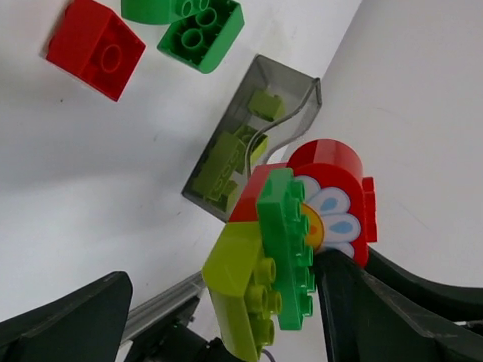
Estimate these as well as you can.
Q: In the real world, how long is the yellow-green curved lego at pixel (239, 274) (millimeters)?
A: About 50 mm
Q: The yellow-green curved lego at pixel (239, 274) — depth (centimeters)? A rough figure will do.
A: About 13 cm
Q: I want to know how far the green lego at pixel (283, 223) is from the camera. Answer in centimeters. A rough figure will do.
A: About 14 cm
